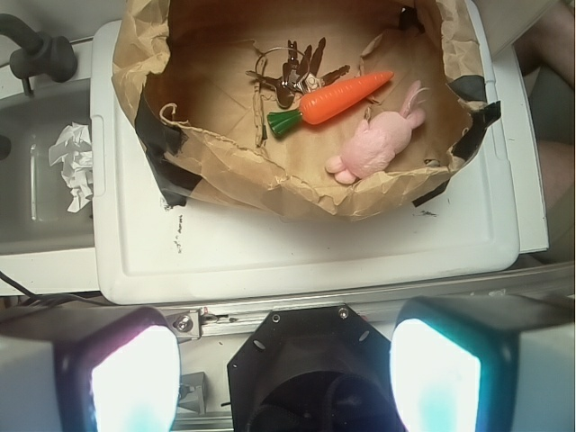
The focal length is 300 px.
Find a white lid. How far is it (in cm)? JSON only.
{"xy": [270, 260], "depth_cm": 28.0}
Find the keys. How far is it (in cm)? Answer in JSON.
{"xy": [293, 69], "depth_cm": 29.0}
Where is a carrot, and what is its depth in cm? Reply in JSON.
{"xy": [337, 96], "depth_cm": 26.8}
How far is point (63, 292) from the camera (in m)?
0.300
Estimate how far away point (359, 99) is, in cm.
27.5
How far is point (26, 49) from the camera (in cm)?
27.5
